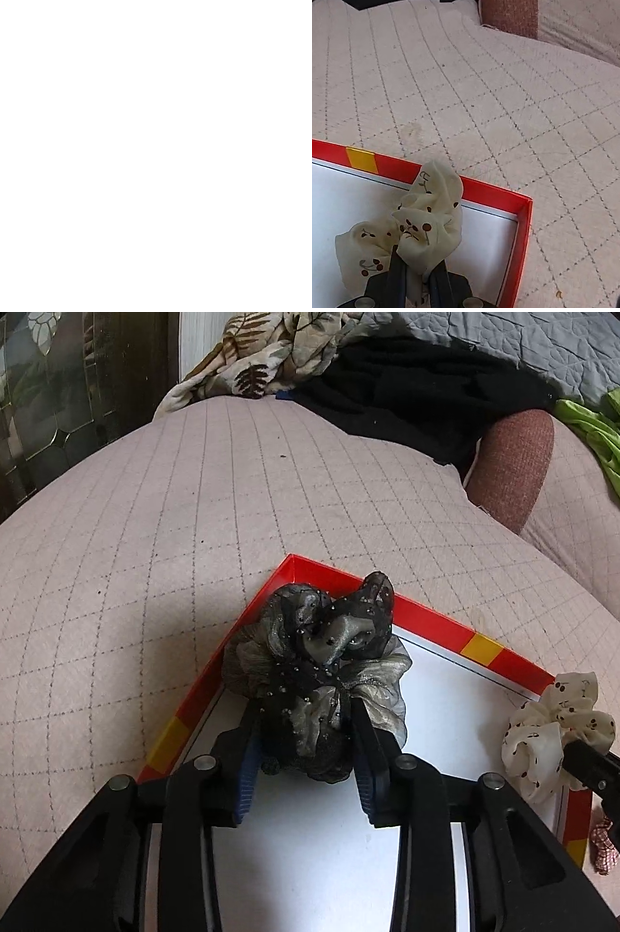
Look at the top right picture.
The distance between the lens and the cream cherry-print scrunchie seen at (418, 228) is 111 millimetres.
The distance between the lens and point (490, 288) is 147 millimetres.
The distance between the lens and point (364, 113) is 244 millimetres.
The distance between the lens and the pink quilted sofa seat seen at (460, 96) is 258 millimetres.
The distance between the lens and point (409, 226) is 112 millimetres.
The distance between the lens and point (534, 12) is 341 millimetres.
